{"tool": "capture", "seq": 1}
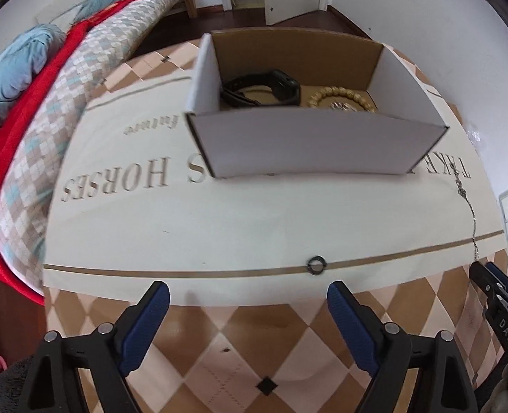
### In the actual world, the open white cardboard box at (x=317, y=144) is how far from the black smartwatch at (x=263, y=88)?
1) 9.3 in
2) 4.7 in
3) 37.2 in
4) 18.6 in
2)

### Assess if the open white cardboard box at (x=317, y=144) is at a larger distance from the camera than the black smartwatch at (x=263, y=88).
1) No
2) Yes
1)

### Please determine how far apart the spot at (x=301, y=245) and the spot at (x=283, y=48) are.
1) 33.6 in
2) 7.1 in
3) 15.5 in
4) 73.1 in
2)

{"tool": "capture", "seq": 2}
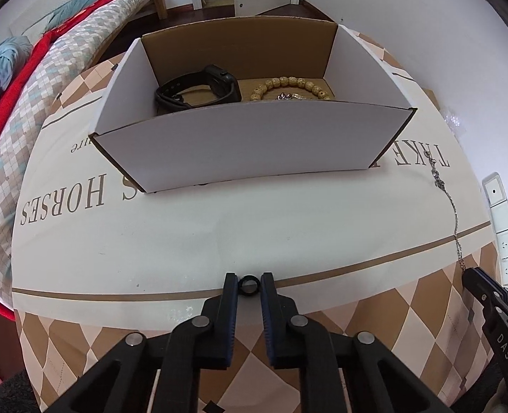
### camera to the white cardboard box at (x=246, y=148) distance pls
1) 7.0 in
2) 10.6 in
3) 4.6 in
3)

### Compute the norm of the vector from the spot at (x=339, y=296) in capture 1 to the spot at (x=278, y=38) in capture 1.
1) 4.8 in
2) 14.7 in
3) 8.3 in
3)

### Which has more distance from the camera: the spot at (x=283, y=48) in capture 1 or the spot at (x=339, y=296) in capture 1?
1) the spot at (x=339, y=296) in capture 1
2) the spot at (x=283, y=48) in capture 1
2)

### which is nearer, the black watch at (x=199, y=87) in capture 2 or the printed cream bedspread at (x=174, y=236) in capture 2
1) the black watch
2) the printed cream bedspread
2)

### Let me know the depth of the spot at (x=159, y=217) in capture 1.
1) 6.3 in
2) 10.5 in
1)

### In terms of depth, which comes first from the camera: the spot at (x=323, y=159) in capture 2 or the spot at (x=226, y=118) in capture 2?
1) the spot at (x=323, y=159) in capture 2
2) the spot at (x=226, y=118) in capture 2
2)

